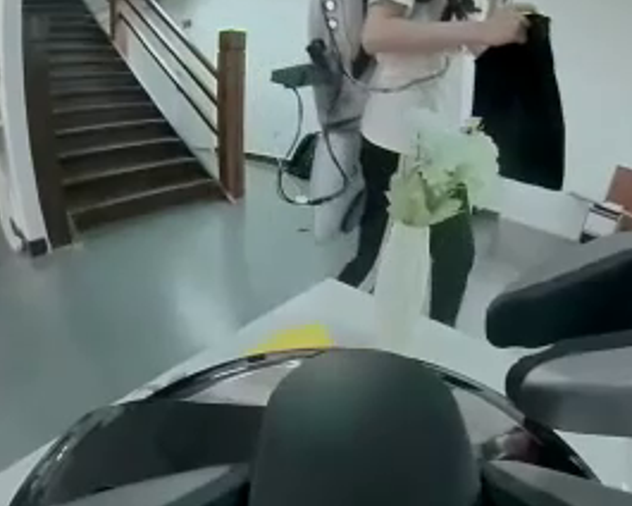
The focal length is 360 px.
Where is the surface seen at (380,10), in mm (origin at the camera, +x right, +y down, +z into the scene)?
(128, -529, 704)

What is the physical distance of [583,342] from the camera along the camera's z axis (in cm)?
9.1

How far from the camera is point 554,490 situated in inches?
3.09

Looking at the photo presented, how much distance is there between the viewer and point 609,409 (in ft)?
0.26

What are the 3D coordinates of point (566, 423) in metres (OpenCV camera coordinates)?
(0.076, 0.051, 0.087)

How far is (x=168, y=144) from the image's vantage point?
2.92 metres

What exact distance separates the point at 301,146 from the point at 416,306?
3436 mm

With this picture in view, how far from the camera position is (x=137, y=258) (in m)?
1.93

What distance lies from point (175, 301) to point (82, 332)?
424 mm

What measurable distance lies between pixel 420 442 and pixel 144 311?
1648mm

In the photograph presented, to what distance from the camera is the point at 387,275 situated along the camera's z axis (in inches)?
18.91

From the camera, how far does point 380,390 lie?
10.8 cm

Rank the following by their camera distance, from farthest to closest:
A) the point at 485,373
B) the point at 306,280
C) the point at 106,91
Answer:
the point at 106,91 > the point at 306,280 > the point at 485,373

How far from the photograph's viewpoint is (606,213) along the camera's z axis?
1.95m

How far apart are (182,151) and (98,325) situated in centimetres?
197.3

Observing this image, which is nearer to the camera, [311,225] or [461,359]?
[461,359]

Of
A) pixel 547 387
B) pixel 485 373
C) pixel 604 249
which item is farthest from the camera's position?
pixel 485 373

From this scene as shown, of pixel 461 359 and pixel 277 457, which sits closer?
pixel 277 457

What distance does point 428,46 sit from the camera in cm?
66.8

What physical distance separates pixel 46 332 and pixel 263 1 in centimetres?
392.3

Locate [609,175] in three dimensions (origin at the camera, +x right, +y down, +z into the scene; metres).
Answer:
(2.162, -0.632, 2.176)

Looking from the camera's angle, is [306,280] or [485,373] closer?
[485,373]

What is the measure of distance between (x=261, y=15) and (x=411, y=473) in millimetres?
4589
